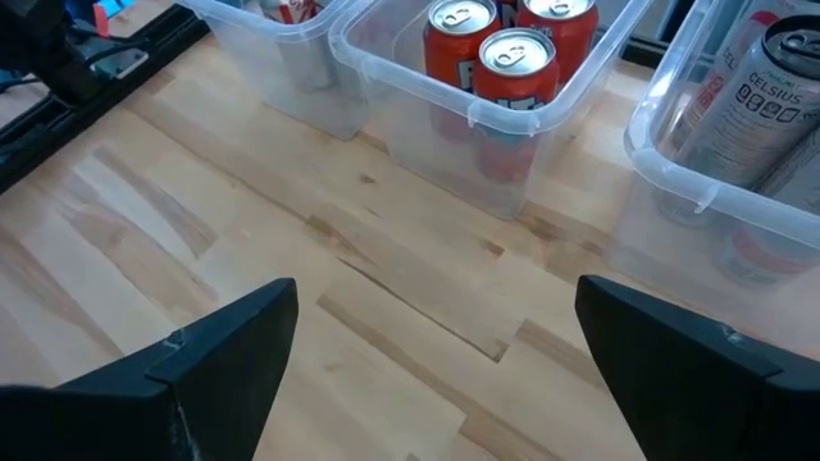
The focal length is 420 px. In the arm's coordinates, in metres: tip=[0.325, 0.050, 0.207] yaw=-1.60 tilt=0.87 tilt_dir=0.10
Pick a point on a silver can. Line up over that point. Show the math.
Silver can: pixel (761, 117)
Spot straight below the gripper: (469, 400)
Gap right in the picture: about 0.186 m
Gap up in the picture: about 0.142 m
Picture right, in the arm's axes = (cos(yaw), sin(yaw)) = (cos(-1.60), sin(-1.60)) = (-0.029, -1.000)
Picture up, in the arm's axes = (-sin(yaw), cos(yaw)) = (1.000, -0.029)
Move = gap right * picture right + gap up * picture up = 0.186 * (-0.029, -1.000) + 0.142 * (1.000, -0.029) = (0.137, -0.190) m
Target = tip + move = (0.325, 0.050) + (0.137, -0.190) = (0.462, -0.140) m
Distance to move = sqrt(0.137^2 + (-0.190)^2) = 0.234 m
Already lined up (within 0.02 m)? 0.234 >= 0.02, so no
